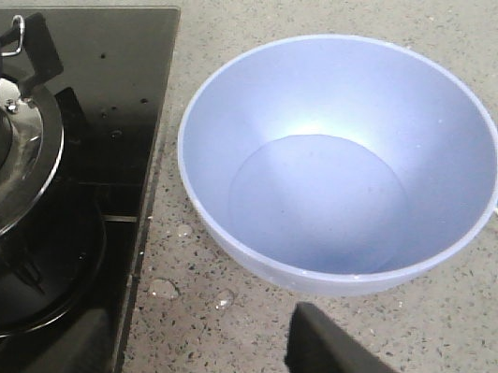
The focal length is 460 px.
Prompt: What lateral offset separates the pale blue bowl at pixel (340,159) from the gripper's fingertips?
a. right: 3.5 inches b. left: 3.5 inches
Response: a

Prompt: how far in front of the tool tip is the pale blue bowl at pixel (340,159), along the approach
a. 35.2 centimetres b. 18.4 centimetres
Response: b

